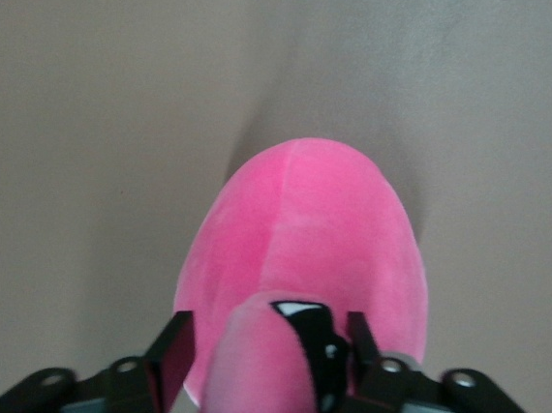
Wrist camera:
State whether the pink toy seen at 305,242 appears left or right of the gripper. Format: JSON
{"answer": "right"}
